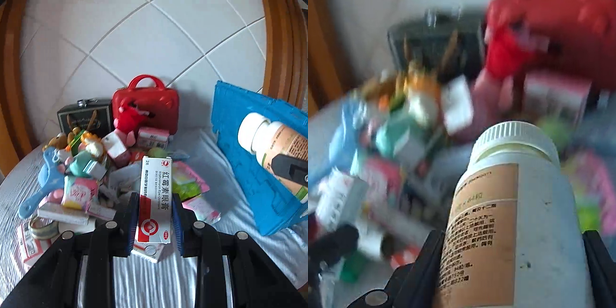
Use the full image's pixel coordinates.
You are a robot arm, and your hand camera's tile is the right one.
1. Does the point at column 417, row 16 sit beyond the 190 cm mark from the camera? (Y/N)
N
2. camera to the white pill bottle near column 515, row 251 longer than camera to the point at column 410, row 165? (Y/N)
N
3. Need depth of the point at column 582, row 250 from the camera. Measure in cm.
9.2 cm
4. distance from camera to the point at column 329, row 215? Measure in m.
0.187 m
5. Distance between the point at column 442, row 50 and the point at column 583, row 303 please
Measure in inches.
28.3 in
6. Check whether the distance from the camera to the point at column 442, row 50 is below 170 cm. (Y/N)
Y
